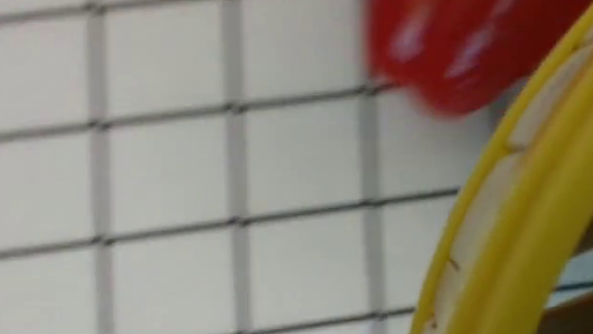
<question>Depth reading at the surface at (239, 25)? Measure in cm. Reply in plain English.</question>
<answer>The surface at (239, 25) sits about 31.1 centimeters away.</answer>
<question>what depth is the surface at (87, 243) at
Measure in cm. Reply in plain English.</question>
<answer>I'd estimate 30.6 centimeters.</answer>
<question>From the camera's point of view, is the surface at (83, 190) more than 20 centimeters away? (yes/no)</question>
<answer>yes</answer>
